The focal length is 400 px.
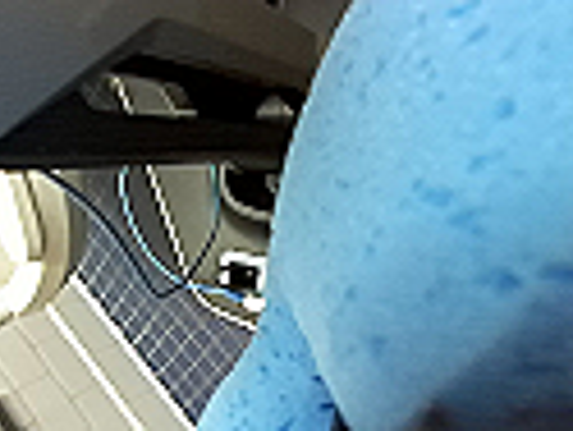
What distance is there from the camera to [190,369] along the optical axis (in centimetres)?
104.0

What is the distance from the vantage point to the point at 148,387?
1069 millimetres

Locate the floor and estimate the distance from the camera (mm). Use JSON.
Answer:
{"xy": [11, 378], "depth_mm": 993}

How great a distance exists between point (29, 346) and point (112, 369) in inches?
8.32

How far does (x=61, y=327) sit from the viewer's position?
1105mm

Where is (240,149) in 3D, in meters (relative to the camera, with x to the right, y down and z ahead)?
(-0.023, -0.035, 0.211)

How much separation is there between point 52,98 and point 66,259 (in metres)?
0.532

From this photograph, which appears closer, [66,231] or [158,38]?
[158,38]

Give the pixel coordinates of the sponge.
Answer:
(492,208)

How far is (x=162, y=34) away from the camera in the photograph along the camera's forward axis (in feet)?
0.493

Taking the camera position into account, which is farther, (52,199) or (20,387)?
(20,387)

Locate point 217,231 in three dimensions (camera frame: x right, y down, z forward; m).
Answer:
(-0.083, 0.020, 0.495)

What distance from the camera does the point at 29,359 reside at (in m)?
1.037

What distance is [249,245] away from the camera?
1.557ft

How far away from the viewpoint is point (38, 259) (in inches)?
21.80

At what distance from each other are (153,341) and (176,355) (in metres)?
0.079

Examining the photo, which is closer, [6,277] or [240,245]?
[240,245]

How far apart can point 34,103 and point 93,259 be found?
112.4 centimetres

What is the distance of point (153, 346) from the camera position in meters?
1.087
